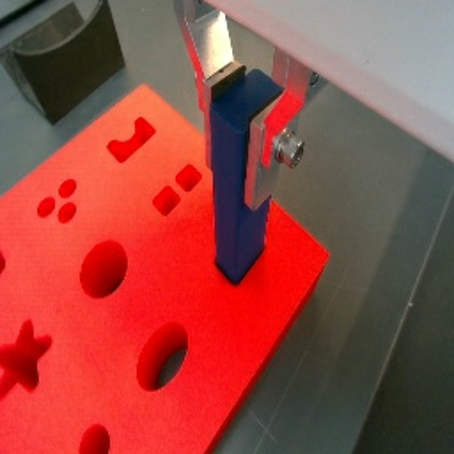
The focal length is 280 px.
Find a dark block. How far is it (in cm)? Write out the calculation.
Position in the image: (62, 64)
Opposite edges: (20, 91), (114, 24)
Apparent span = √((114 - 20)² + (91 - 24)²) = 115 px
True span ≈ 14.6 cm
Depth = focal length · true span / apparent span = 280 · 14.6 / 115 = 35.5 cm
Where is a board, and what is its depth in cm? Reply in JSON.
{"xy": [268, 293], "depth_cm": 19.7}
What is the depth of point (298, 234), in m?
0.215
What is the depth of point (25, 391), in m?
0.176
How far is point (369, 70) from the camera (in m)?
0.065
